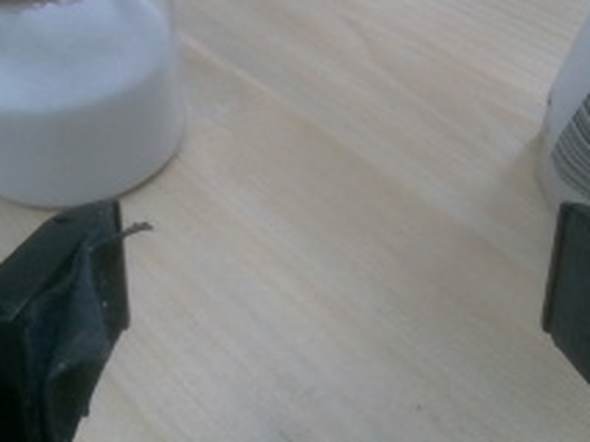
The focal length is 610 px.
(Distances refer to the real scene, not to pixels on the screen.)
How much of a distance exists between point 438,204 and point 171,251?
93 millimetres

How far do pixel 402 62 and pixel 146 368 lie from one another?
175 millimetres

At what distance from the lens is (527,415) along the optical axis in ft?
0.538

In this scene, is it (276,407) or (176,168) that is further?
(176,168)

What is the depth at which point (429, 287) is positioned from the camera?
0.189 metres

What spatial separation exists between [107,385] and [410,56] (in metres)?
0.191

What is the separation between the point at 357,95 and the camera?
25.0cm

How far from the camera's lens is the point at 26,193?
7.66 inches

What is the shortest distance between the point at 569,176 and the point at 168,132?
134mm

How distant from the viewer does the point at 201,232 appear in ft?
0.646

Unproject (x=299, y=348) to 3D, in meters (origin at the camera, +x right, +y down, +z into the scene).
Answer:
(0.001, 0.036, 0.172)

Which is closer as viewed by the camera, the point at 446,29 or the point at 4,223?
the point at 4,223

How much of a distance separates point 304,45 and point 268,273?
0.128 meters

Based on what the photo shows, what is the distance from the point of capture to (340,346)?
0.569 ft

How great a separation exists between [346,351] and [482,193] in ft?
0.274

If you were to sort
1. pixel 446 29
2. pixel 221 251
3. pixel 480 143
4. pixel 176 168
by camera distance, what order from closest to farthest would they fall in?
1. pixel 221 251
2. pixel 176 168
3. pixel 480 143
4. pixel 446 29

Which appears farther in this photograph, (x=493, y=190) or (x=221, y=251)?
(x=493, y=190)

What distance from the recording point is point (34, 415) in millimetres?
67

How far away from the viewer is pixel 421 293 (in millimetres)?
187

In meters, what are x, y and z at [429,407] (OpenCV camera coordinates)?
(0.036, 0.049, 0.164)

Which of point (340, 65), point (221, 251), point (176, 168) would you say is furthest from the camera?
point (340, 65)

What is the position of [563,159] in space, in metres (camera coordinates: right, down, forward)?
(0.088, -0.020, 0.200)

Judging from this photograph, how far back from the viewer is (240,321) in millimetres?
176
